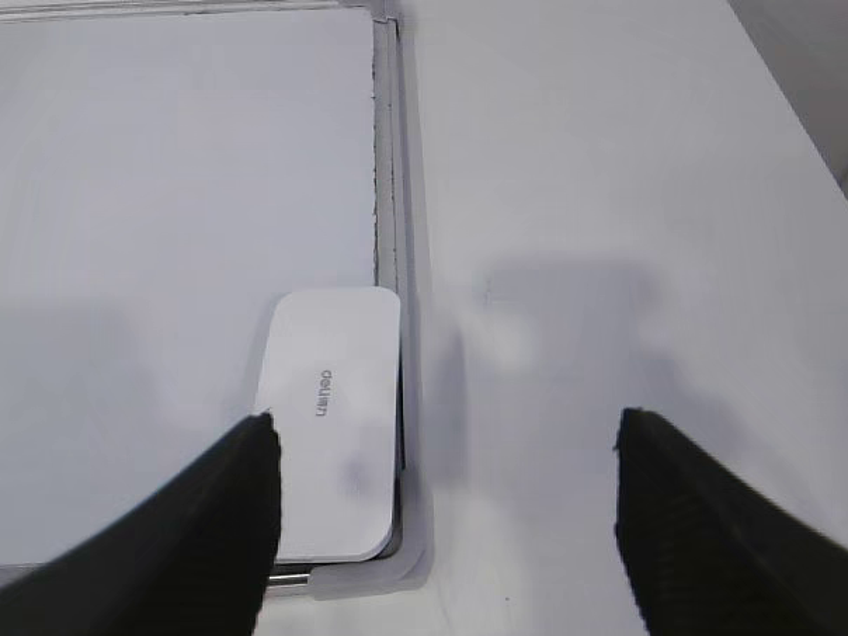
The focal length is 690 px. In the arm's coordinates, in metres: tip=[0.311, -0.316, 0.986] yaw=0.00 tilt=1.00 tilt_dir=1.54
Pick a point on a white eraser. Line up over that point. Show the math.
White eraser: at (334, 423)
Where the gripper would land: (420, 627)
Gap right in the image ≈ -0.037 m
Gap up in the image ≈ 0.072 m
Image right, in the arm's axes = (cos(yaw), sin(yaw)) = (cos(0.00), sin(0.00)) = (1.000, 0.000)
Image up, in the arm's axes = (-sin(yaw), cos(yaw)) = (0.000, 1.000)
Move = gap right × image right + gap up × image up = -0.037 × (1.000, 0.000) + 0.072 × (0.000, 1.000) = (-0.037, 0.072) m
Target = tip + move = (0.311, -0.316) + (-0.037, 0.072) = (0.274, -0.244) m
Distance to move = √((-0.037)² + 0.072²) = 0.081 m
Lined up before the move (within 0.02 m)? 0.081 ≥ 0.02, so no
